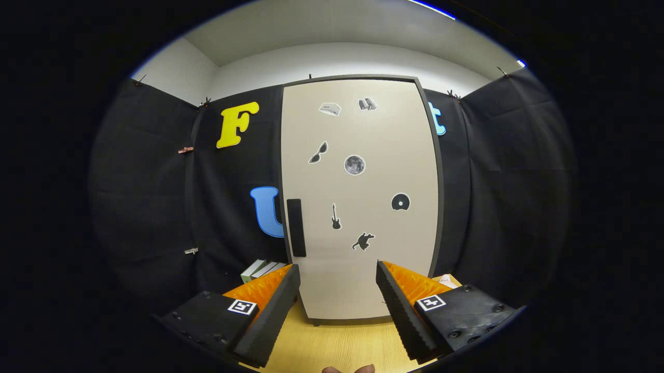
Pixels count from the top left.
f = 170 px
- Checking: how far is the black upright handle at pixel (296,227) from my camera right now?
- 0.365 metres
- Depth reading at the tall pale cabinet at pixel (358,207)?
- 0.351 metres
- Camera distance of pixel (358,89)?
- 0.333 metres
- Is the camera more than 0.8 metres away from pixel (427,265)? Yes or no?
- no
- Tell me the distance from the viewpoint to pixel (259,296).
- 0.084 metres
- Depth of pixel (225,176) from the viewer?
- 0.821 metres
